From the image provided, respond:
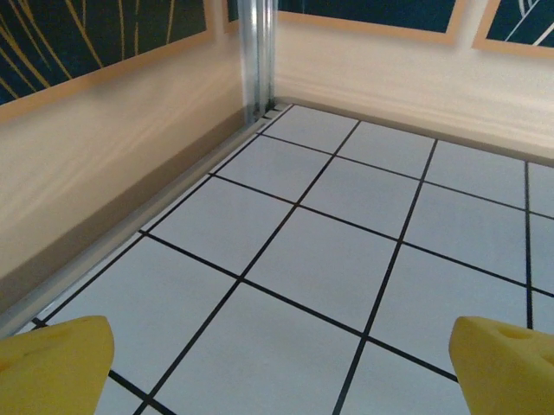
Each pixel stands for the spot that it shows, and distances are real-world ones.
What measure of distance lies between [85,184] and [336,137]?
28.6 centimetres

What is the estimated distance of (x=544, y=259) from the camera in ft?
0.925

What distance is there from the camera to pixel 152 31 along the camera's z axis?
337 mm

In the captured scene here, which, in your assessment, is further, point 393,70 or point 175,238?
point 393,70

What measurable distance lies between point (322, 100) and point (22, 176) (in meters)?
0.379

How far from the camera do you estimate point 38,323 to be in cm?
23.3

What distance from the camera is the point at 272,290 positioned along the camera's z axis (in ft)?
0.846

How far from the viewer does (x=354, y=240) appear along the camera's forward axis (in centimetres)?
29.6

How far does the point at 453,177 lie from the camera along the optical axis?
366mm

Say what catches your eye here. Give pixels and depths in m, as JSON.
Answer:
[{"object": "metal post", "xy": [256, 52], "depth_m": 0.475}]

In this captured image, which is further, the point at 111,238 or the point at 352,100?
the point at 352,100

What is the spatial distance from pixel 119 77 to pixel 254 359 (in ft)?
0.911

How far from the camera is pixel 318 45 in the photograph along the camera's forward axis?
45.8cm

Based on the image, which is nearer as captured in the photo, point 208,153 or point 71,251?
point 71,251

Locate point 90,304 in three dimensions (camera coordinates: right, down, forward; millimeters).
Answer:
(-134, 69, 247)

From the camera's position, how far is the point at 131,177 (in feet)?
1.223

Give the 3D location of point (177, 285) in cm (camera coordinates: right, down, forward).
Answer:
(-7.5, 5.8, 26.0)

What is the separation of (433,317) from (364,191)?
5.69 inches
